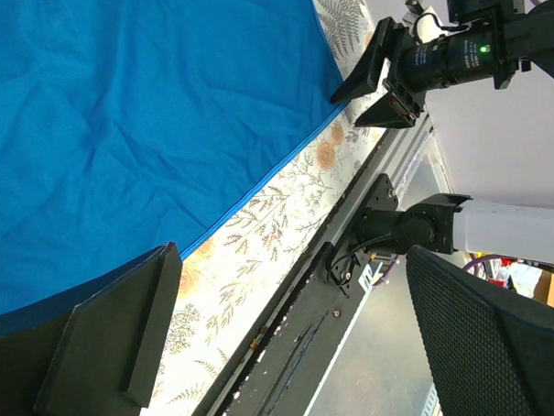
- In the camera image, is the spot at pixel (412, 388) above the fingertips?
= no
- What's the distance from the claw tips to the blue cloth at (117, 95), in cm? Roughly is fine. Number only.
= 25
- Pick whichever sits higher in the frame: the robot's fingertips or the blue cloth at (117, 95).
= the blue cloth at (117, 95)
